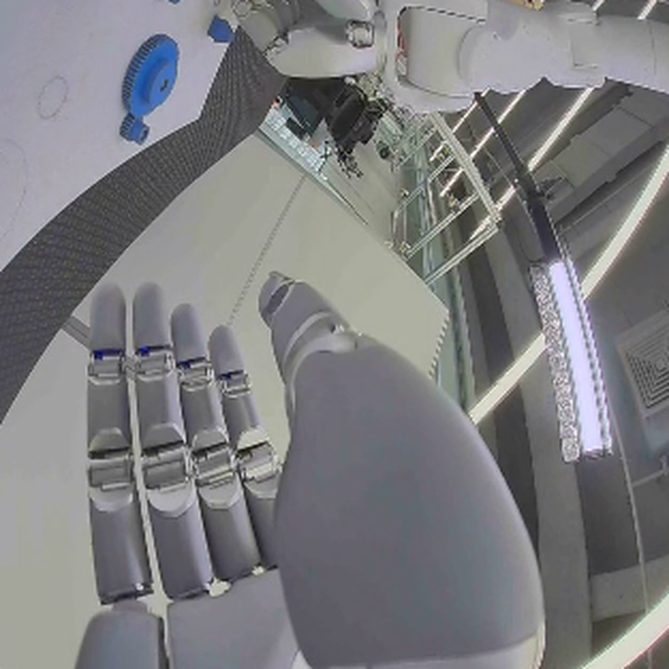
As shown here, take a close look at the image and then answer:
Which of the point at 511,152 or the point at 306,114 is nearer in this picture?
the point at 511,152

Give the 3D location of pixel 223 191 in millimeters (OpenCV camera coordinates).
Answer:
(-485, -530, 1207)

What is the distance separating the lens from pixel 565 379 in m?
0.519

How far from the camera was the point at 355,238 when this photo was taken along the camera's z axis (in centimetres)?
141.6

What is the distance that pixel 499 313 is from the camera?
110.68 inches

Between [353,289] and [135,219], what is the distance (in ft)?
3.723

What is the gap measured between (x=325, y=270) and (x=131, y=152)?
118.4 centimetres

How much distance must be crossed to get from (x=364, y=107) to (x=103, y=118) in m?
2.180

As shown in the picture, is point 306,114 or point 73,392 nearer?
point 73,392

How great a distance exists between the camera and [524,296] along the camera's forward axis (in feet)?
8.593

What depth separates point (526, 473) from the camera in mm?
2014

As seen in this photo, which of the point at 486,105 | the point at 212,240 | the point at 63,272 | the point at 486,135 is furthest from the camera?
the point at 486,135

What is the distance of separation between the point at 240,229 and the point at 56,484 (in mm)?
1163

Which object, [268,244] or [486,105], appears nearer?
[486,105]

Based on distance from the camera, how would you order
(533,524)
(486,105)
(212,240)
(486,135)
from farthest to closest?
(486,135) → (533,524) → (212,240) → (486,105)

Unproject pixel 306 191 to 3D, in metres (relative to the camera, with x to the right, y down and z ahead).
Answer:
(-0.129, -0.566, 1.379)

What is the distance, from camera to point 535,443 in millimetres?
2049

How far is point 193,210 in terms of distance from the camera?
1.153 metres

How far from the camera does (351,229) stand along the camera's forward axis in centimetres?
141.1

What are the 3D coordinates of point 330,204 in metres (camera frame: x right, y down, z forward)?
(-0.016, -0.514, 1.392)

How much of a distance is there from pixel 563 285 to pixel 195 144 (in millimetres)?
783

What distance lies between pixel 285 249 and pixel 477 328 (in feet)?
7.838

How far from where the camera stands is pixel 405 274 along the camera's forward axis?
1.458m
